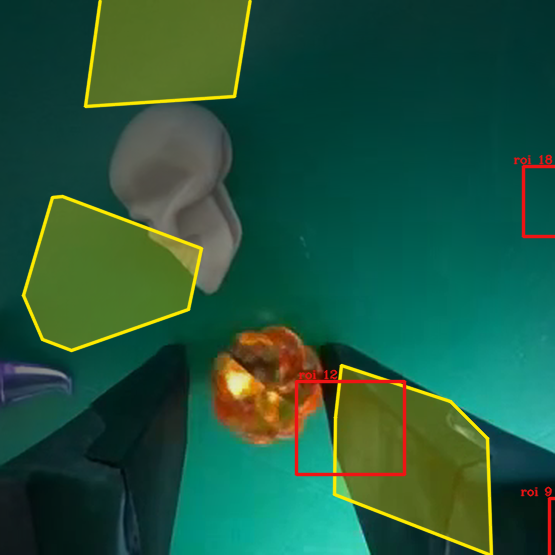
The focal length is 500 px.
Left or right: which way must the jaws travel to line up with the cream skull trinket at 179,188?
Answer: To line up with the cream skull trinket at 179,188, the gripper must shift left.
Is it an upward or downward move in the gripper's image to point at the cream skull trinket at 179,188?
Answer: To aim directly at the cream skull trinket at 179,188, the end effector must shift, in its own camera frame, up.
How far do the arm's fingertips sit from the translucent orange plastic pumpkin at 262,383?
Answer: Straight-line range from the fingertips to the translucent orange plastic pumpkin at 262,383: 0.008 m.
